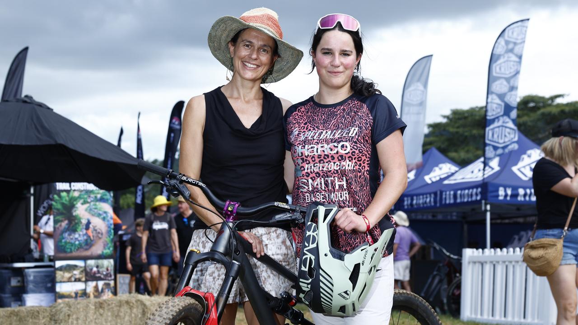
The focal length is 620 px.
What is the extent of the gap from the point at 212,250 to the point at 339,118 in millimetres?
792

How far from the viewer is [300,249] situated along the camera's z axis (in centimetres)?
270

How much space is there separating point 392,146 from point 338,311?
0.73m

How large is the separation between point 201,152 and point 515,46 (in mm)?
9701

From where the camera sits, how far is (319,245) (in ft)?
7.84

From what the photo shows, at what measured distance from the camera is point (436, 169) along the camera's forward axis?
15.4 m

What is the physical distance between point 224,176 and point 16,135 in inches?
187

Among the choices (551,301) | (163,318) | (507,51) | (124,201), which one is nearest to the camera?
(163,318)

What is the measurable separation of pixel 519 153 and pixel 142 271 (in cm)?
934

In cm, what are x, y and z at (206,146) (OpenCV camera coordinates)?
(-39, -8, 297)

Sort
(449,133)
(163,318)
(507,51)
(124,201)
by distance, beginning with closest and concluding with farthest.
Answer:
(163,318) → (507,51) → (449,133) → (124,201)

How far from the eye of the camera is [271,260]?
282 cm

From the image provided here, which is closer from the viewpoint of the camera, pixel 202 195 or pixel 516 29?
pixel 202 195

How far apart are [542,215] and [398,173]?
268cm

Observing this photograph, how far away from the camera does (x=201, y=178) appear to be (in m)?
3.02

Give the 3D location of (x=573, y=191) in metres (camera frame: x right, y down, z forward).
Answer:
(2.08, 0.21, 4.58)

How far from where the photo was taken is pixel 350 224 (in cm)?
242

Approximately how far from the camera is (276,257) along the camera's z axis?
9.58 ft

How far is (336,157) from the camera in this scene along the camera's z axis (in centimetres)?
264

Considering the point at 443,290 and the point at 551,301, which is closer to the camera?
the point at 551,301

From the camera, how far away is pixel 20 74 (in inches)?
615

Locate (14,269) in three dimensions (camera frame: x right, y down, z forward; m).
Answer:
(-3.93, 1.54, 8.95)

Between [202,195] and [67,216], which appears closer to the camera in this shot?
[202,195]
